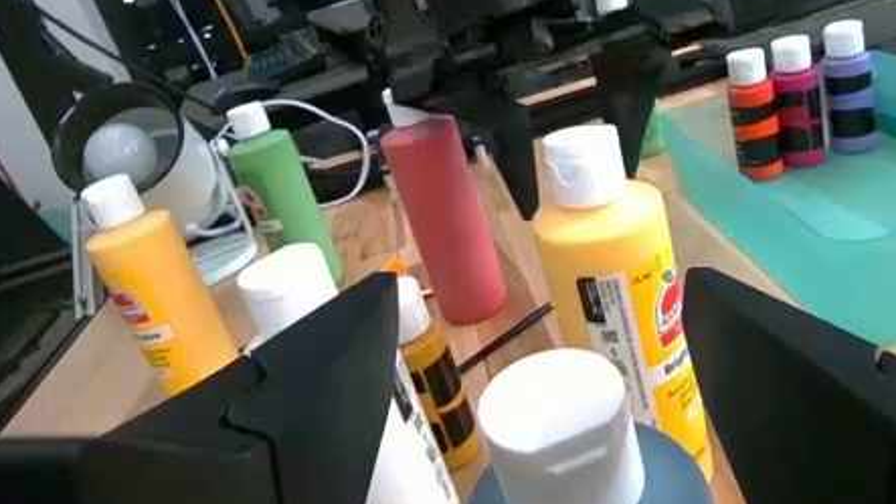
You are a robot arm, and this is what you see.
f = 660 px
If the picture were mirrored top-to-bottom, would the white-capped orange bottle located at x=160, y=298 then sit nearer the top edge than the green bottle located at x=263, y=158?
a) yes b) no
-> a)
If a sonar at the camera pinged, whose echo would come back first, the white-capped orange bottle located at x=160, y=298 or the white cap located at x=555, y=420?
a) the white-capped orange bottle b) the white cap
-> b)
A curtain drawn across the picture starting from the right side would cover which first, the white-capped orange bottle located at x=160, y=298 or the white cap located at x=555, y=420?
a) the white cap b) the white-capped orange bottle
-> a)
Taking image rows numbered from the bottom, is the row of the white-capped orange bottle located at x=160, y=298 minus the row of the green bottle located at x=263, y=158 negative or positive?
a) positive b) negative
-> b)
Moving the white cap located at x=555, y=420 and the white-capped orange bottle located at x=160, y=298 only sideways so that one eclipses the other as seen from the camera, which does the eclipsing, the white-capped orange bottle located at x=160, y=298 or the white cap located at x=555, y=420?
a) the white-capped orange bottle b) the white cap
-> b)
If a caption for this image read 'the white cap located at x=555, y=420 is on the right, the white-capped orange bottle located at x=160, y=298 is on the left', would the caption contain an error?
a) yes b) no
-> b)
